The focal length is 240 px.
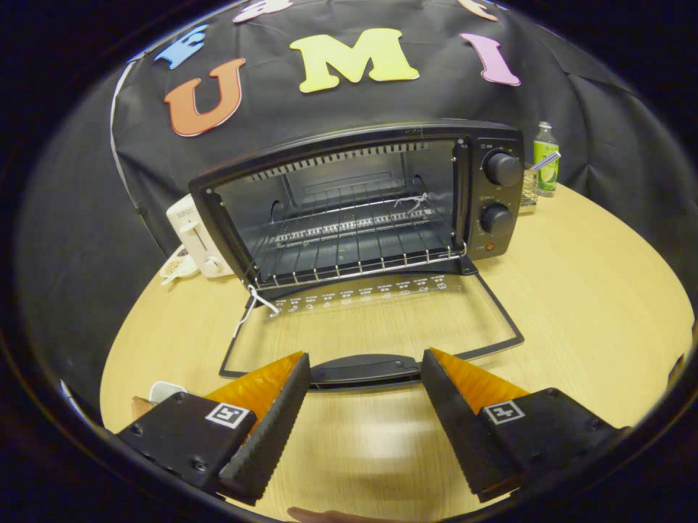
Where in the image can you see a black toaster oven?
(403,195)

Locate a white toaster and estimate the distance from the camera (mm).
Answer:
[199, 235], 291 mm

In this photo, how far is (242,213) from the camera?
0.789 feet

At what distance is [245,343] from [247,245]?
12.6 centimetres

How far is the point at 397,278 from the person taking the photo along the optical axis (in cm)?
28.0

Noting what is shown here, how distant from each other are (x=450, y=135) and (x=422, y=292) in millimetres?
186

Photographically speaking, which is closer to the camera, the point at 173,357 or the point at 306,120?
the point at 173,357

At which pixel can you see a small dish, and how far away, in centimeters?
(176,268), 40.3 centimeters

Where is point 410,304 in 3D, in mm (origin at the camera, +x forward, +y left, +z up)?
(242, -65, -52)

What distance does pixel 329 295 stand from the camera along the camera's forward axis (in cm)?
28.1

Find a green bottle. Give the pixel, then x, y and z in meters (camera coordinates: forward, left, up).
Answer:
(548, 179), at (0.343, -0.417, 0.209)

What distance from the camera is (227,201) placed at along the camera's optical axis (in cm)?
20.7

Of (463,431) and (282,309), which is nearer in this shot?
(463,431)

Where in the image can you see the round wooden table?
[608,306]

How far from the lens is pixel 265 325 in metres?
0.259

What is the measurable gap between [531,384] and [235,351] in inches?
11.86

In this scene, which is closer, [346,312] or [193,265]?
[346,312]

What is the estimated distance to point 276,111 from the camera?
20.70 inches

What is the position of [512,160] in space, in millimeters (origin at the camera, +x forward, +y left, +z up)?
(155, -141, 106)

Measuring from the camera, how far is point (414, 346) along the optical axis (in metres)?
0.200

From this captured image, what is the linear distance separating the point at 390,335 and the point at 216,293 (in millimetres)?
269

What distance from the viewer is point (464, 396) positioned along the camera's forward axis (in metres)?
0.080

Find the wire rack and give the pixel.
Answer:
(352, 247)
